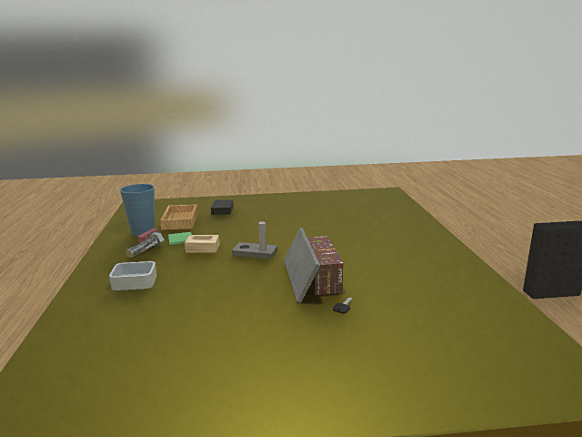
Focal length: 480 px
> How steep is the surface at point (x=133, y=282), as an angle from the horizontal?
90 degrees
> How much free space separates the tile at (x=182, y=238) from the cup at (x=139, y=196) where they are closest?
4.9 cm
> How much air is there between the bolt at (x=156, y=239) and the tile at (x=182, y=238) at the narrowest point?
1.4 cm
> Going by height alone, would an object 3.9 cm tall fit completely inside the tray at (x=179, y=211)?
no
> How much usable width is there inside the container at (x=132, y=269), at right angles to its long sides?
5.6 cm
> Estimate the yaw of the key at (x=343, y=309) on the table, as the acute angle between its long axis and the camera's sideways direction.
58 degrees
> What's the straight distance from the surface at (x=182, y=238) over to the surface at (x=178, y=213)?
18.4 cm
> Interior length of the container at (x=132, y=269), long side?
7.0 cm
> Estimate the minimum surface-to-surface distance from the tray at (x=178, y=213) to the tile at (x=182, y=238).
3.5 cm
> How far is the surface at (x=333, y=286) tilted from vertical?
0 degrees
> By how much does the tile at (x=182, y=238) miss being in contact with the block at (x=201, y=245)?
1.3 cm
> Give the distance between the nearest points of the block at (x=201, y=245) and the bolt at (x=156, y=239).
5.5 cm
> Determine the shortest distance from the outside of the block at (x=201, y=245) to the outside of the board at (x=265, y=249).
4.0 cm
